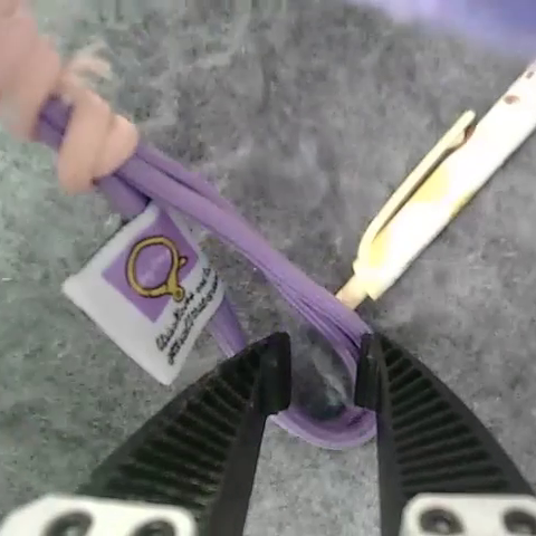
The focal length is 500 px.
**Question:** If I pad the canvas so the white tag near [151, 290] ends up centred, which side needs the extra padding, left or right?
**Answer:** Left.

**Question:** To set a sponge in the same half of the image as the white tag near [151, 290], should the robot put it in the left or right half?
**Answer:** Left.

